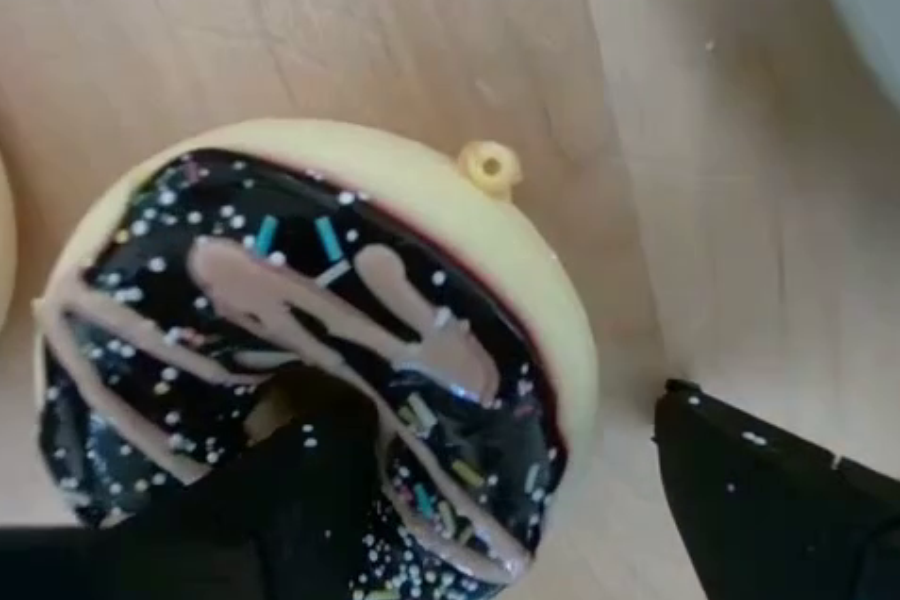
> Is the speckled chocolate donut at pixel (x=257, y=276) located on the left relative to the gripper in this image?
Yes
> In the eye-in-hand camera, how far vertically is the speckled chocolate donut at pixel (x=257, y=276) from the gripper's approach line? Report lengths in inches. Tell me briefly.
Should be 1.2 inches up.
